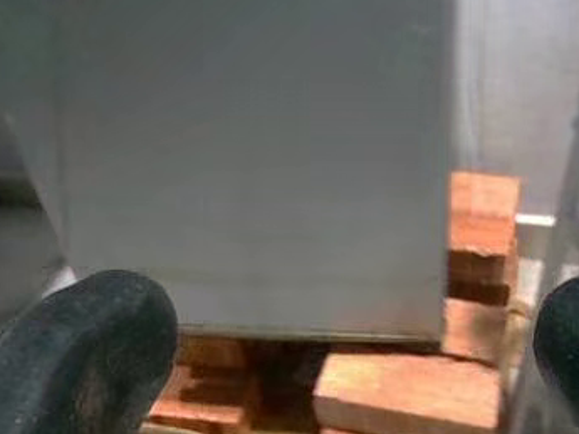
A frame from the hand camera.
From this vantage point, how far off is pixel (465, 397)? [mm] Answer: 761
If I drew a straight line from pixel (500, 272) to pixel (574, 222), how long would it be? [mm] Answer: 260
whats closer to the camera pixel (500, 272) or pixel (574, 222) Answer: pixel (574, 222)
